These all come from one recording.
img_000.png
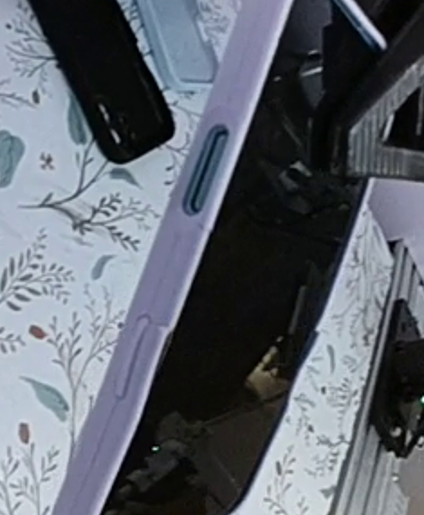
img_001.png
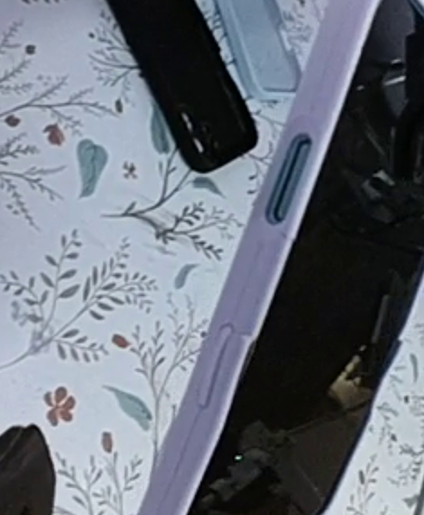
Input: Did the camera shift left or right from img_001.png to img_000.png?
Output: right
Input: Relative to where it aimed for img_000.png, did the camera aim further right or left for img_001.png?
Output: left
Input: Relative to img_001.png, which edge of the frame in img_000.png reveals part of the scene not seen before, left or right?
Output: right
